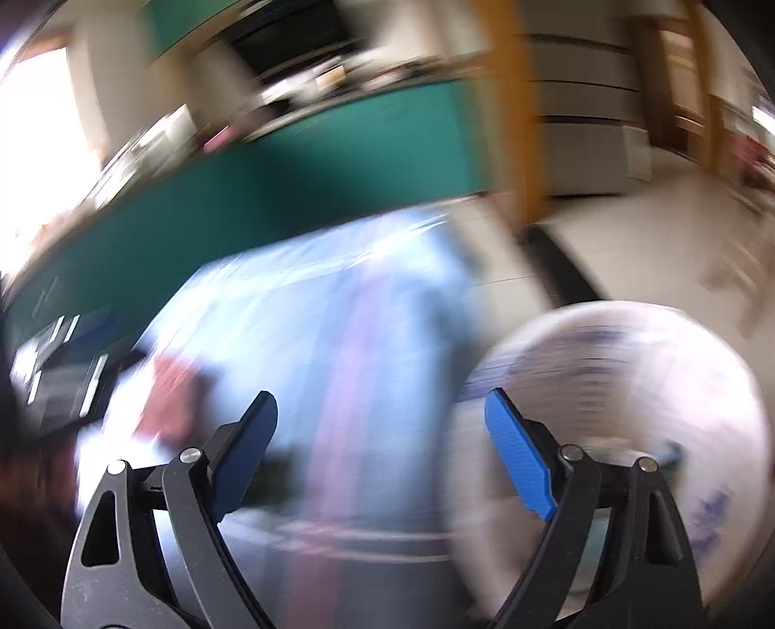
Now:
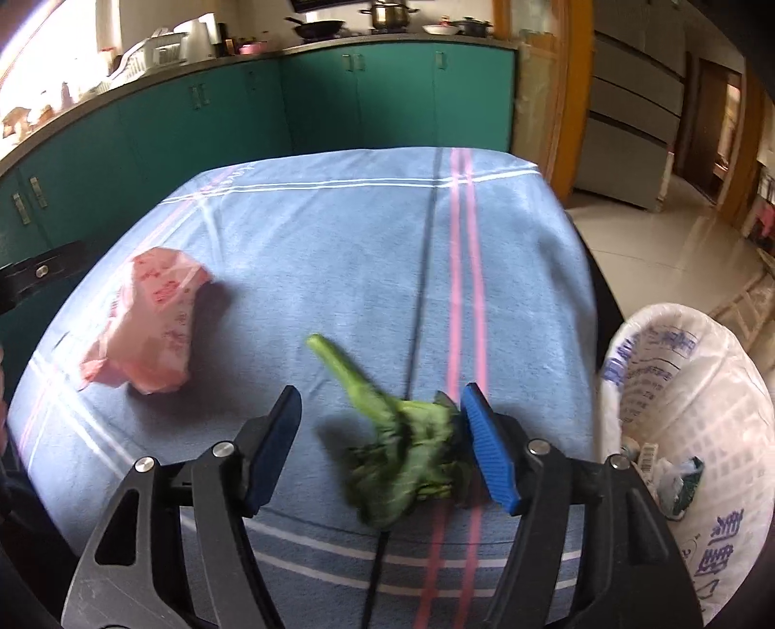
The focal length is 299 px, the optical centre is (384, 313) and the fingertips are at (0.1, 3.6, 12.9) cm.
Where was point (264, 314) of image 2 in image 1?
[232, 387]
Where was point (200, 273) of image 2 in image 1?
[191, 367]
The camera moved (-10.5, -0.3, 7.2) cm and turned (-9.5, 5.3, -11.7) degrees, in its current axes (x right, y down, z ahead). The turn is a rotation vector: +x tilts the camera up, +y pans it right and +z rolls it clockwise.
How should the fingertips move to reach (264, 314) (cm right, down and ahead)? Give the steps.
Match in image 1: (232, 387)
Lens distortion: too large to triangulate
Depth ~ 17.4 cm
Right of the camera ~ -7.4 cm
Down from the camera ~ 0.0 cm
Offset = (right, down, depth) - fingertips = (-7.4, 0.0, 17.4) - (0.1, 3.6, 12.9) = (-7.5, -3.6, 4.5) cm
Between the fingers? no
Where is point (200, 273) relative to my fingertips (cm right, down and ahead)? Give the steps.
Match in image 1: (191, 367)
Lens distortion: too large to triangulate
Depth ~ 18.0 cm
Right of the camera ~ -12.9 cm
Down from the camera ~ -2.8 cm
Offset = (right, down, depth) - fingertips = (-12.9, -2.8, 18.0) - (0.1, 3.6, 12.9) = (-13.0, -6.4, 5.1) cm
Between the fingers? no
